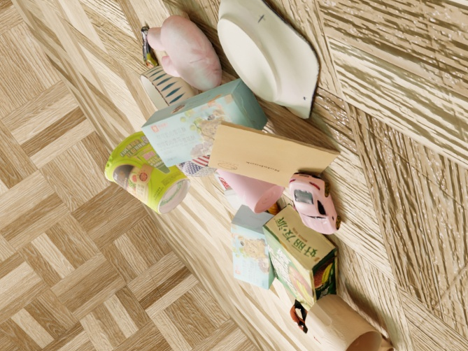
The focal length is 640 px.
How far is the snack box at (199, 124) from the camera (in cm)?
90.8
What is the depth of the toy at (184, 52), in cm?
93.0
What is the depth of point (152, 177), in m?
1.069
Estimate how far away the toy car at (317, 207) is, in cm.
87.1
